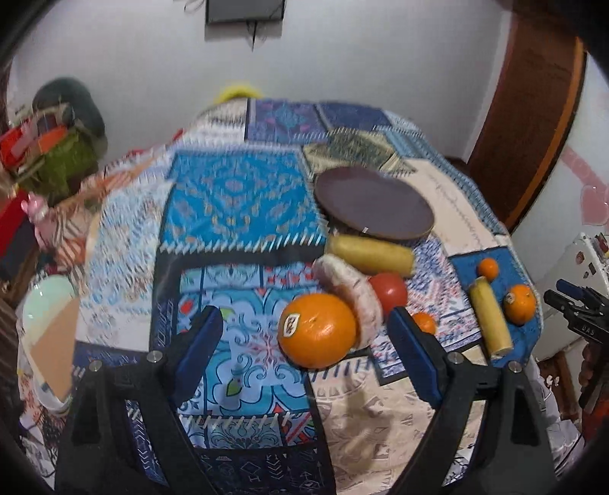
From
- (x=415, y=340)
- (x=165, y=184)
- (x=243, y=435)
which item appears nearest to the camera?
(x=415, y=340)

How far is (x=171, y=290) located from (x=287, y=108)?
564mm

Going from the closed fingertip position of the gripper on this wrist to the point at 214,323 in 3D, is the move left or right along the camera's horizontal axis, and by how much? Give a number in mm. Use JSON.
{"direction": "left", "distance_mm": 40}

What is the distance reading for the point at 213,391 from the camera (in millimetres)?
168

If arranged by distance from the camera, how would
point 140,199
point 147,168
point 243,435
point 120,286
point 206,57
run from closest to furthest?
1. point 243,435
2. point 120,286
3. point 140,199
4. point 147,168
5. point 206,57

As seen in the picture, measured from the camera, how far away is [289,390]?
0.17 metres

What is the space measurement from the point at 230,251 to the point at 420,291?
0.762 ft

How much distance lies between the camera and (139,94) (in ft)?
2.81

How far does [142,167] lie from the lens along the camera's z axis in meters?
0.58

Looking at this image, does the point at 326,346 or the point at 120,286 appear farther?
the point at 120,286

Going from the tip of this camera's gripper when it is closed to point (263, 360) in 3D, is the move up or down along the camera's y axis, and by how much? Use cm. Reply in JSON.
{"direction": "down", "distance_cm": 6.7}

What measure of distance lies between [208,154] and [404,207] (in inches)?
15.01

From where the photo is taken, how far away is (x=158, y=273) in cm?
23.4

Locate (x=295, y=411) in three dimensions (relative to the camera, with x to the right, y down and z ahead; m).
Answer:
(-0.008, 0.138, 0.158)

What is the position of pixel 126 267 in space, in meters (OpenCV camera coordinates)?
(-0.216, 0.027, 0.221)

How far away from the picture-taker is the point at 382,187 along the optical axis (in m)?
0.39

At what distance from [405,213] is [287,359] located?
0.28 m

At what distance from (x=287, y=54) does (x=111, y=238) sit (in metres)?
1.29

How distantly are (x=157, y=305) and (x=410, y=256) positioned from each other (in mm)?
296

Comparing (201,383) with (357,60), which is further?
(357,60)

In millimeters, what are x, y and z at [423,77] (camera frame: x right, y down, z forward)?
(837, -1191, 1180)

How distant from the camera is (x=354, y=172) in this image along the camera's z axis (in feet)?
1.30

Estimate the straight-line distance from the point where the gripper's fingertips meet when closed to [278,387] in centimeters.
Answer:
9.8

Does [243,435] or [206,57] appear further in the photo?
[206,57]

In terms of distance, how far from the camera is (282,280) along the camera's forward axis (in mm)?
251

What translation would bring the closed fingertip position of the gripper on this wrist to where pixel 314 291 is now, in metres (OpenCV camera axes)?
(0.010, 0.014, 0.116)

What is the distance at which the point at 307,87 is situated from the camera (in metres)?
1.16
